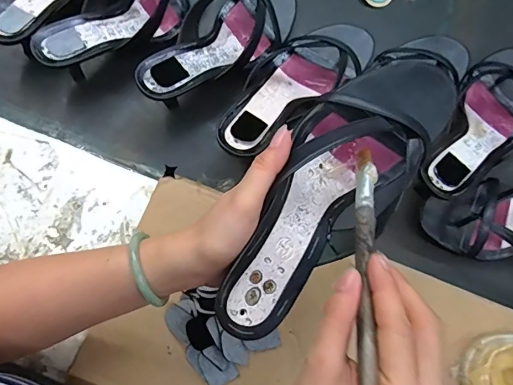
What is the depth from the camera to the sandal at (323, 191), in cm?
33.5
